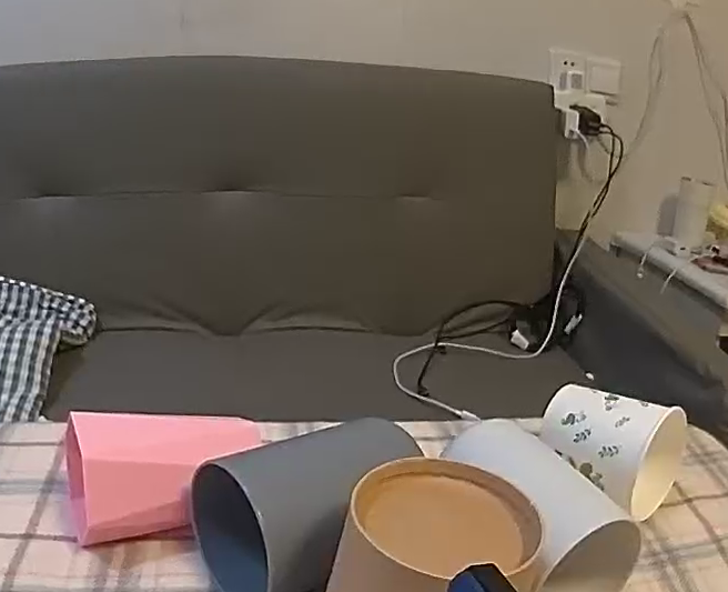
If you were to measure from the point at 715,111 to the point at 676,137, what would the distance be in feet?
0.447

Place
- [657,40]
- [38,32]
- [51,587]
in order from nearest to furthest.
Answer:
[51,587] → [38,32] → [657,40]

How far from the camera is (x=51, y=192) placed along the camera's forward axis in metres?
1.014

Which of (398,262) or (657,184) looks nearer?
(398,262)

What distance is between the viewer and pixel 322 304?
1134mm

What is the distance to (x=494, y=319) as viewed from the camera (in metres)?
1.202

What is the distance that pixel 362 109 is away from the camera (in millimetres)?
1110

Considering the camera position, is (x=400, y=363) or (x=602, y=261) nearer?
(x=400, y=363)

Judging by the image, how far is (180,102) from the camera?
1.045 m

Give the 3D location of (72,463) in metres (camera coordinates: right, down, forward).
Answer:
(-0.145, 0.084, 0.313)

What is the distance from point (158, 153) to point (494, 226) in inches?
22.86

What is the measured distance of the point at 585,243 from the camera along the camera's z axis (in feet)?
4.045

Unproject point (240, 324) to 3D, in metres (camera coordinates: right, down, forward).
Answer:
(-0.203, 0.047, 1.108)

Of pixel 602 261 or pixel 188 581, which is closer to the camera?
pixel 188 581

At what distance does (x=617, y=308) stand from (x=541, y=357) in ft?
0.530

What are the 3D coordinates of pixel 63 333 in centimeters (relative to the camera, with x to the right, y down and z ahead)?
(-44.2, 5.2, 94.2)

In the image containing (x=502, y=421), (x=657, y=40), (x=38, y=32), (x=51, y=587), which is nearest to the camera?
(x=51, y=587)

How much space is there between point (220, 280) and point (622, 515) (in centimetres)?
89.3

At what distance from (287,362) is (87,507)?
0.731 meters

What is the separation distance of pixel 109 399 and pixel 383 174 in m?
0.574

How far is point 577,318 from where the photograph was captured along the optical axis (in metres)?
1.164

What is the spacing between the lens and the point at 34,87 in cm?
98.8

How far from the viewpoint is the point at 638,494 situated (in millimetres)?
399
